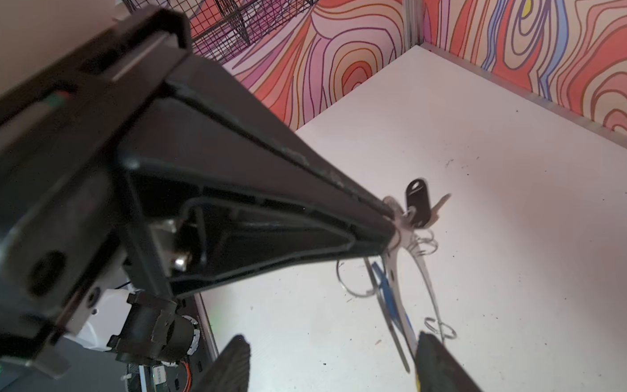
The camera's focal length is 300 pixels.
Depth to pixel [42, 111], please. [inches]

2.7 inches.

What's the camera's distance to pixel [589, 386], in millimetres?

335 millimetres.

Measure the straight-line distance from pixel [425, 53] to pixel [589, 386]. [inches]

26.1 inches.

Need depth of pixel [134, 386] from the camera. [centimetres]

50.5 centimetres.

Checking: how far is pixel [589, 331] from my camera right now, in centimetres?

35.7 centimetres.

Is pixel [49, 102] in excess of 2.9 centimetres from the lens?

Yes.

